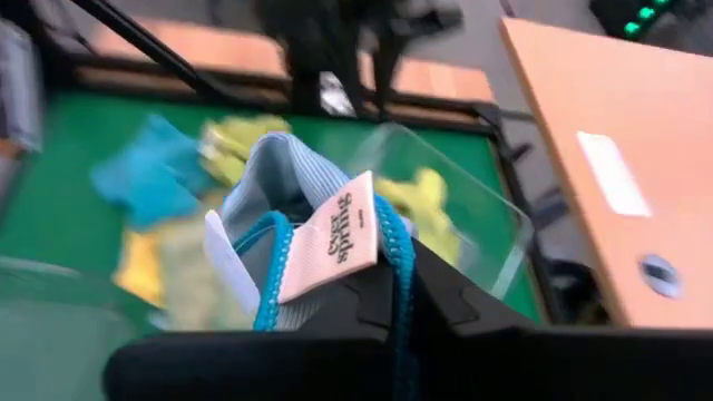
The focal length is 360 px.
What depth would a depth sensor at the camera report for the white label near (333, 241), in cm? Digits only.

9.6

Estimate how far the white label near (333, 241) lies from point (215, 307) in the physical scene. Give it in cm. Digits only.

36.5

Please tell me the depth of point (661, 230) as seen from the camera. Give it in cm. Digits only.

65.2

